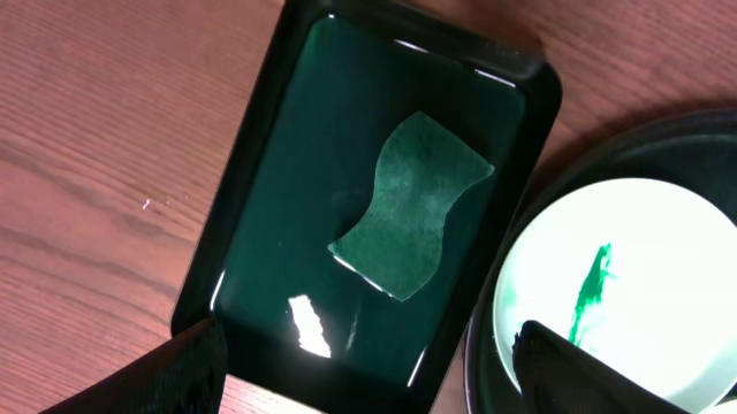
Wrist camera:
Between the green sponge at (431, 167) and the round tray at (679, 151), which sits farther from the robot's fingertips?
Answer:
The round tray
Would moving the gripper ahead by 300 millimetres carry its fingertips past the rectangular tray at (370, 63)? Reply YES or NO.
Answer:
YES
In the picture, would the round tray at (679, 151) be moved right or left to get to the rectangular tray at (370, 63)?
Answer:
Left
